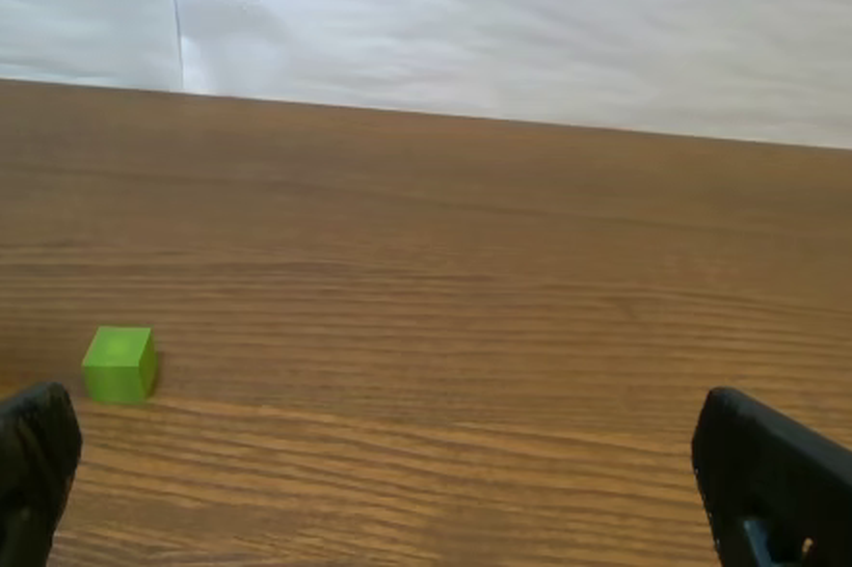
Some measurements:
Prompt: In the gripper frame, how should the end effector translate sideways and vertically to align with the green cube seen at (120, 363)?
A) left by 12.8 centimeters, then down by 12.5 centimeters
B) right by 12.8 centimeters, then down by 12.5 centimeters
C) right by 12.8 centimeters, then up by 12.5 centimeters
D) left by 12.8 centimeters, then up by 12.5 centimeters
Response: A) left by 12.8 centimeters, then down by 12.5 centimeters

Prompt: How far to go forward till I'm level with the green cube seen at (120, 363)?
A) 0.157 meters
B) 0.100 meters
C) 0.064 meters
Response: A) 0.157 meters

